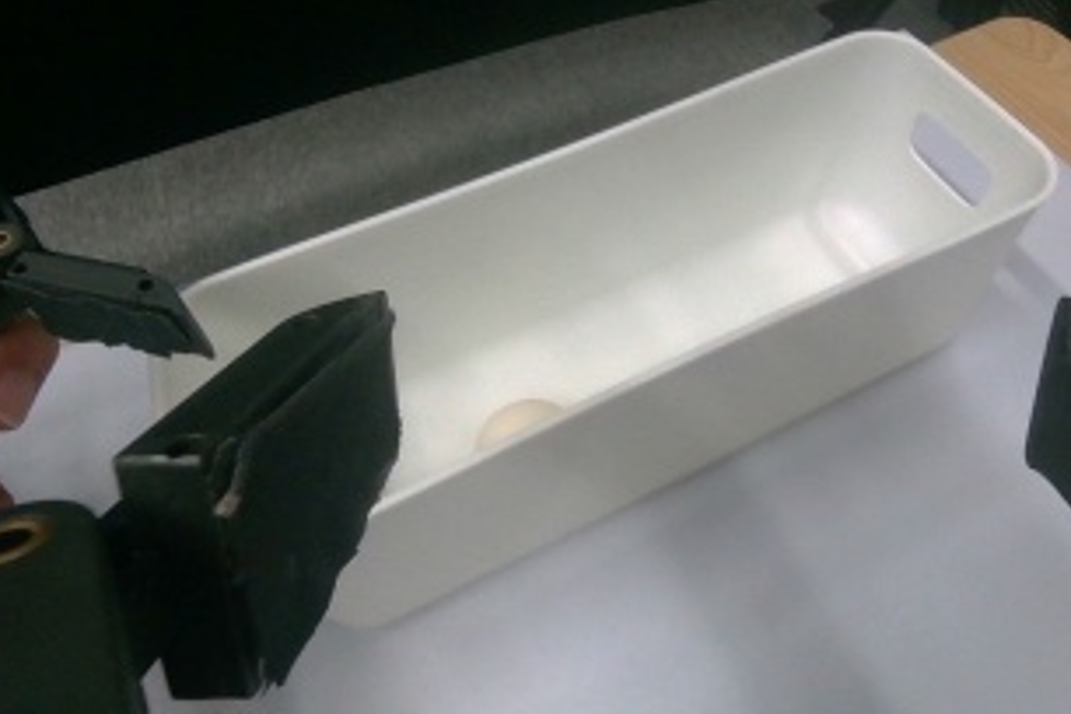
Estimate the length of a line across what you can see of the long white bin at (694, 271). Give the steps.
Physical span ≈ 11.9 cm
Opposite edges: (544, 158), (695, 466)
Span in the image = √((695 - 544)² + (466 - 158)²) = 343 px
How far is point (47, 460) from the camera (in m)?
0.31
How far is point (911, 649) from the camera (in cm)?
25.0
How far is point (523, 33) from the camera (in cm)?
126.5
